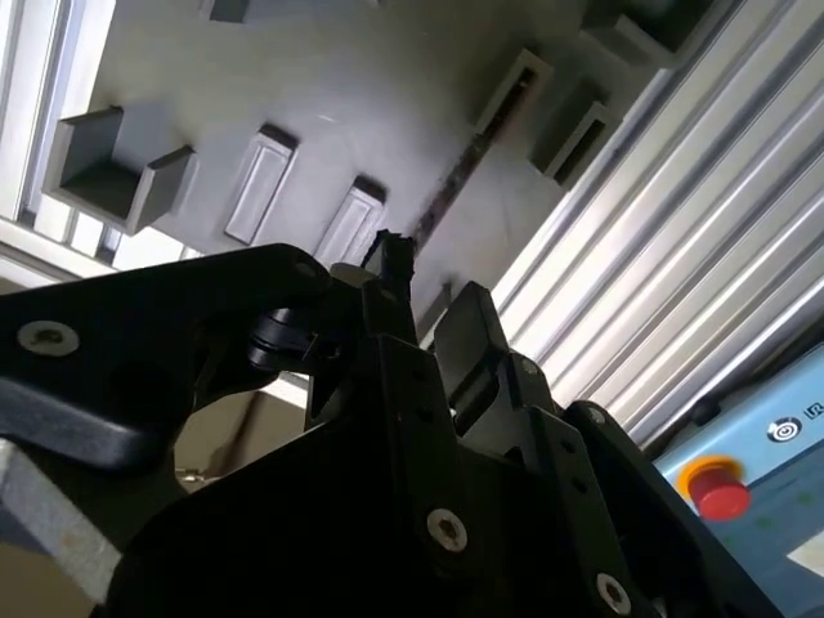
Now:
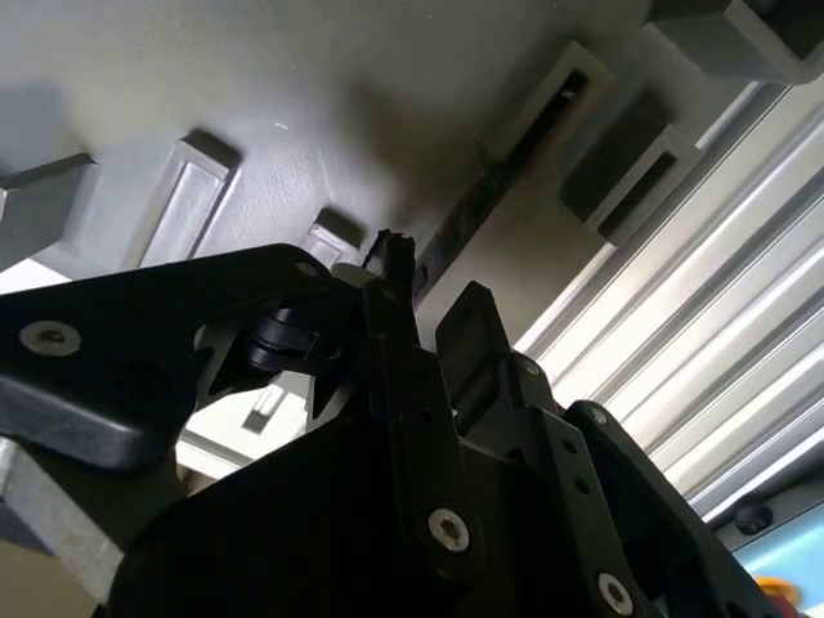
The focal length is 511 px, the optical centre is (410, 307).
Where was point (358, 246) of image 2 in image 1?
[383, 202]
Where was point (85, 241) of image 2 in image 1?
[188, 209]
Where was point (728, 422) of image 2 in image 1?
[681, 333]
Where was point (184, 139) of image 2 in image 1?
[260, 131]
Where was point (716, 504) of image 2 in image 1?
[676, 408]
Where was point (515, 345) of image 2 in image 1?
[506, 276]
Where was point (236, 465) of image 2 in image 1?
[296, 383]
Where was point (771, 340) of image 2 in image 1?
[708, 263]
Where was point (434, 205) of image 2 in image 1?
[437, 168]
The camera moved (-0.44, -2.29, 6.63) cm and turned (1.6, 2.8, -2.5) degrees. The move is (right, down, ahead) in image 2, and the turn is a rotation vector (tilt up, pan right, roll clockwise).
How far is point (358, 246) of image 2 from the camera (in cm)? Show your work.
In image 1: (383, 202)
Lens distortion: small
Corrected for the turn = (383, 202) rotated by (-1.6, -2.8, 2.5) degrees = (362, 215)
Disparity in y = 215 - 246 = -31 px
Pixels from centre = 215 - 307 = -92 px
Depth = (focal length * move down - pixels from centre * move ahead) / disparity = (511 * (-2.29) - (-92) * 6.63) / (-31) = (-1170.19 - (-609.96)) / (-31) = -560.23 / (-31) = 18.1 cm
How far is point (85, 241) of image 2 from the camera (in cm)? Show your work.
In image 1: (188, 209)
Lens distortion: small
Corrected for the turn = (188, 209) rotated by (-1.6, -2.8, 2.5) degrees = (163, 211)
Disparity in x = 163 - 85 = 78 px
Pixels from centre = 163 - 410 = -247 px
Depth = (focal length * move right - pixels from centre * move ahead) / disparity = (511 * (-0.44) - (-247) * 6.63) / 78 = (-224.84 - (-1637.61)) / 78 = 1412.77 / 78 = 18.1 cm
